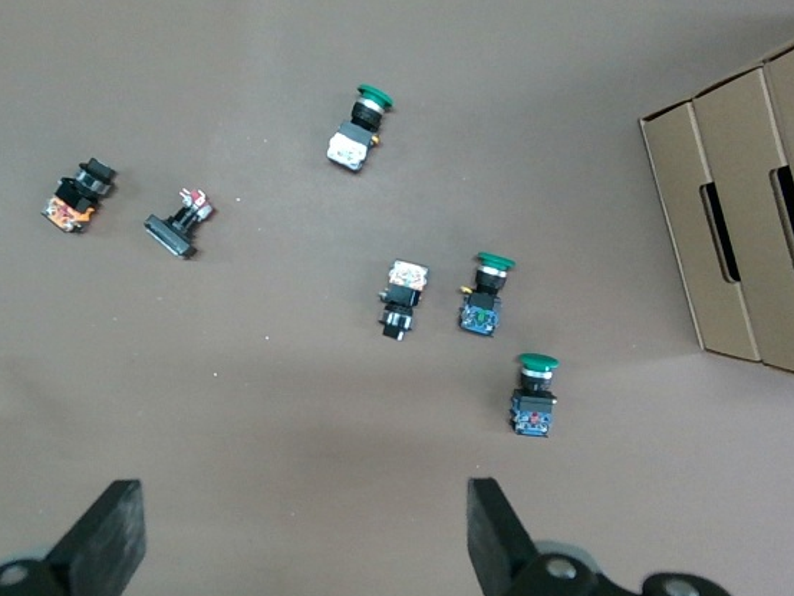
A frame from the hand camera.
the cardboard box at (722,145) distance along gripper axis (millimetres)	286
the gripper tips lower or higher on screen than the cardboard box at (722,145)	lower
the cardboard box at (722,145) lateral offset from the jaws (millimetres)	314 to the right
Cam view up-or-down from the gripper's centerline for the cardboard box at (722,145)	up
